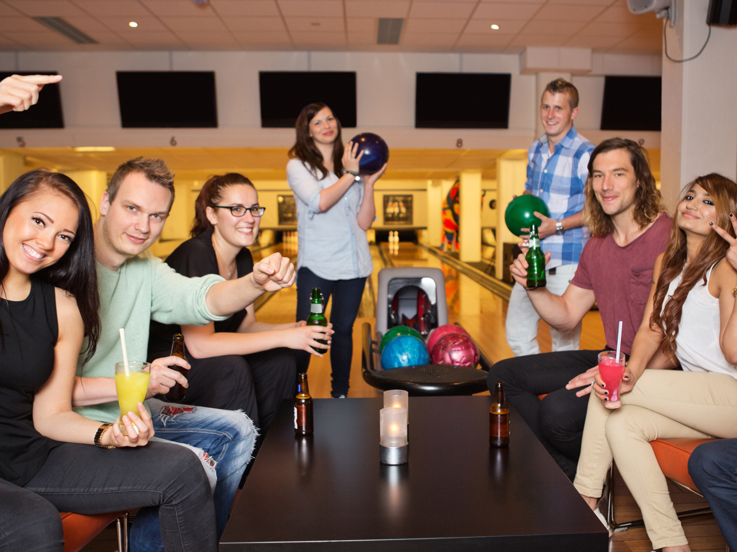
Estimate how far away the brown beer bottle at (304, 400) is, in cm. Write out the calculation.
Edge pixels: (303, 373), (303, 435)
True size ≈ 15.7 cm
Size in pixels = 435 - 373 = 62 px
Focal length ≈ 680 px
Distance from the camera = focal length × true size / size in pixels = 680 × 15.7 / 62 = 172.2 cm
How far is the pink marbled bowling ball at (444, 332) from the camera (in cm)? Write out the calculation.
Edge pixels: (426, 347), (464, 329)
True size ≈ 18.5 cm
Size in pixels = √((464 - 426)² + (347 - 329)²) = 42 px
Distance from the camera = focal length × true size / size in pixels = 680 × 18.5 / 42 = 299.5 cm
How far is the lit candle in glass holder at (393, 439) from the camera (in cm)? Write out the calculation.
Edge pixels: (394, 407), (393, 465)
True size ≈ 13.2 cm
Size in pixels = √((394 - 393)² + (465 - 407)²) = 58 px
Distance from the camera = focal length × true size / size in pixels = 680 × 13.2 / 58 = 154.8 cm
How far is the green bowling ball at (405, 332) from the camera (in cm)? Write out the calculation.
Edge pixels: (379, 345), (423, 339)
True size ≈ 19.3 cm
Size in pixels = √((423 - 379)² + (345 - 339)²) = 44 px
Distance from the camera = focal length × true size / size in pixels = 680 × 19.3 / 44 = 298.3 cm
